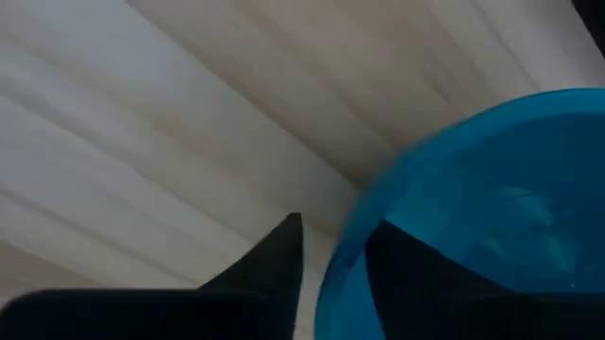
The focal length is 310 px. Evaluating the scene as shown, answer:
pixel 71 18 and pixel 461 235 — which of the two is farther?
pixel 461 235

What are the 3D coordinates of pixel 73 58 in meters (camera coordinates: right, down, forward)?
(-0.087, -0.043, 0.115)

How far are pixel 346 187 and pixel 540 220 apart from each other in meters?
0.09

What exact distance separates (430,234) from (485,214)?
1.14 inches

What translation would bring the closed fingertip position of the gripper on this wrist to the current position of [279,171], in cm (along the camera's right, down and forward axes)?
(-2.2, -1.9, 3.5)

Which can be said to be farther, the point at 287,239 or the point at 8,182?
the point at 8,182

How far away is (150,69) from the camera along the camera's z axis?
12.1 centimetres

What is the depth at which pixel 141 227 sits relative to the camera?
141 millimetres

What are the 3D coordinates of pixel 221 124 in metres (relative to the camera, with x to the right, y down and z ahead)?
(-0.036, -0.020, 0.133)

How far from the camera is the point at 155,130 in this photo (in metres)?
0.13

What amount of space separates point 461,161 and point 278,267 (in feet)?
0.30

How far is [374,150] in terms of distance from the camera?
150 mm

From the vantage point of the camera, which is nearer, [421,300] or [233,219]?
[421,300]

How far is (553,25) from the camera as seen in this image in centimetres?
14.5

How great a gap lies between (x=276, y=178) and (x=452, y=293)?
0.327 ft

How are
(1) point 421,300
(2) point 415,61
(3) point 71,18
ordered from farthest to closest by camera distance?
(2) point 415,61, (3) point 71,18, (1) point 421,300

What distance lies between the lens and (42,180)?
0.416 ft

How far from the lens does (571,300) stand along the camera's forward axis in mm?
35

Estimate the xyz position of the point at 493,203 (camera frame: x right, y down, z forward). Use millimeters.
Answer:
(87, 15, 140)

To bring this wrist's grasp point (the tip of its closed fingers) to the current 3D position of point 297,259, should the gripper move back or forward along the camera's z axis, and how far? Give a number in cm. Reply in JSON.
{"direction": "back", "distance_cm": 2.8}

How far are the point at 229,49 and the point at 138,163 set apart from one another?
0.06 metres

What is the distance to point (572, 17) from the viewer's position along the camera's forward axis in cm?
14.6

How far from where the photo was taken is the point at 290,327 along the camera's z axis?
76mm

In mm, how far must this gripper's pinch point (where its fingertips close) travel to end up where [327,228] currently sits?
52

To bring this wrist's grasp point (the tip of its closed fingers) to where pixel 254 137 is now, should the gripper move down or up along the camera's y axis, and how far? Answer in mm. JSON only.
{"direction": "up", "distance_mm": 34}

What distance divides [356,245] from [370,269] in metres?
0.01

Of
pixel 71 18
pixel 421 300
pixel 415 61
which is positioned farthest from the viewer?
pixel 415 61
